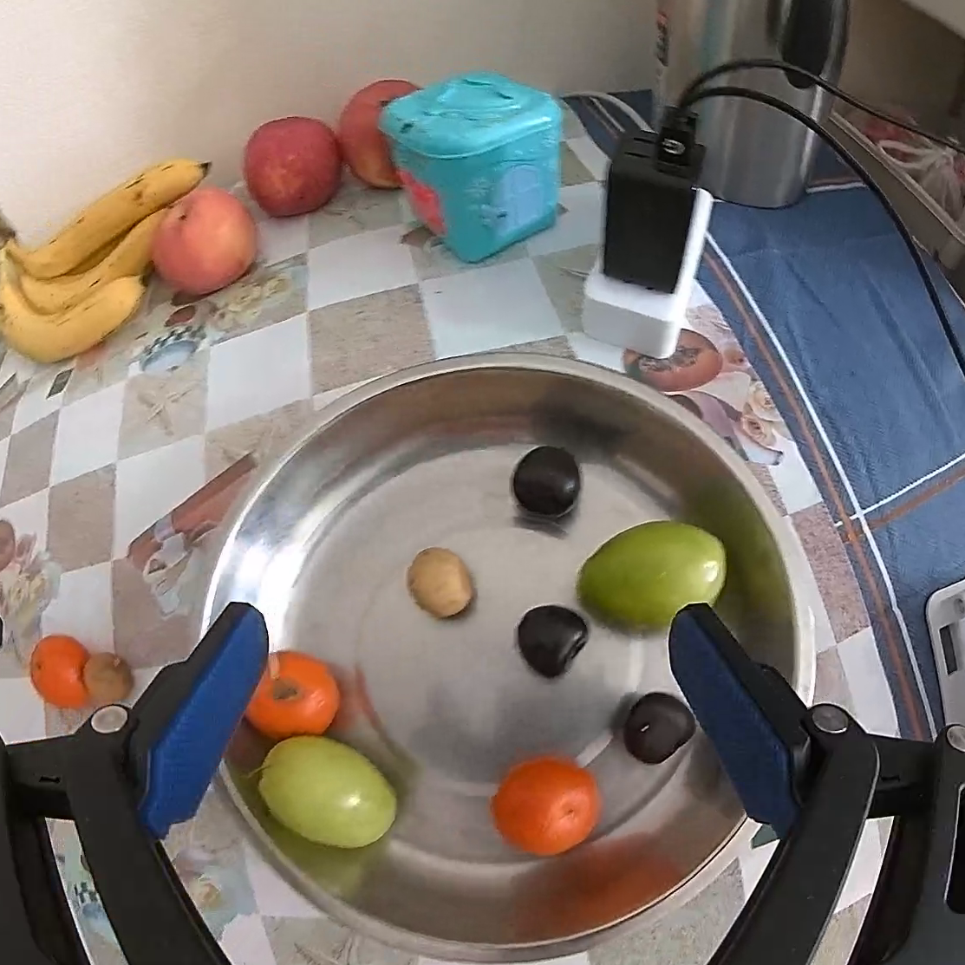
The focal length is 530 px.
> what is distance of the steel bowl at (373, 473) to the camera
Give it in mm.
Depth: 230 mm.
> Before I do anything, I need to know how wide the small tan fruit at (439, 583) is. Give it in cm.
About 2.8 cm across.
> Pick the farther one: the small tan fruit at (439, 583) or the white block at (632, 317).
The white block is deeper.
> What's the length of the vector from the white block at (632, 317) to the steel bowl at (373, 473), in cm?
13.7 cm or so.
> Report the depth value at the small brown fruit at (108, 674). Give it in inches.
Its depth is about 7.6 in.
